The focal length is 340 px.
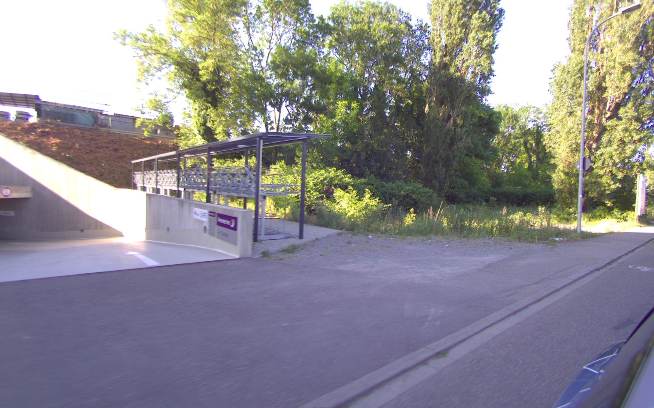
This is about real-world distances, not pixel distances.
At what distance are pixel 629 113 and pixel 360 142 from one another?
19.3m

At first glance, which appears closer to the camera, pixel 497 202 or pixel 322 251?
pixel 322 251

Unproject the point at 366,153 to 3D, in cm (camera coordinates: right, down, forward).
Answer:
(400, -410, 3110)

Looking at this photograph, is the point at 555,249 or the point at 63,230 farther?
the point at 63,230

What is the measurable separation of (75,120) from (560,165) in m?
45.8

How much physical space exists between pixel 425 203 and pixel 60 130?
32.0 meters

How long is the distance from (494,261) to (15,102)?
4449cm

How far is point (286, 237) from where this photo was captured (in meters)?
10.1

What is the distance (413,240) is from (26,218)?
81.2 ft

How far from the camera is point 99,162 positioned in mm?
28281

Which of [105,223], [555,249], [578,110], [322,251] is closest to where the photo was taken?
[322,251]

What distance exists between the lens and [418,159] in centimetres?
4468

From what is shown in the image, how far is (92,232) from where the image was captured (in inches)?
842

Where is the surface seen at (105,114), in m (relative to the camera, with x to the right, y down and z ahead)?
(-22.75, -8.62, 35.49)

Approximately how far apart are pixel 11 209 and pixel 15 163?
2.94m

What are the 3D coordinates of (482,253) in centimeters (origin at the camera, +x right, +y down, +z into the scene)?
(424, 136, 896)

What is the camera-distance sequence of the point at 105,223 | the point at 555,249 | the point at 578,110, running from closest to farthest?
the point at 555,249, the point at 105,223, the point at 578,110

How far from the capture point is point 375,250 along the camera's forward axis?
29.5 ft

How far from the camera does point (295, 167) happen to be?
92.5ft

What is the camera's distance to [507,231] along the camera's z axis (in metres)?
15.2

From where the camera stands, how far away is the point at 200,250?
8173mm

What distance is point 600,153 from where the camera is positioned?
24389 mm
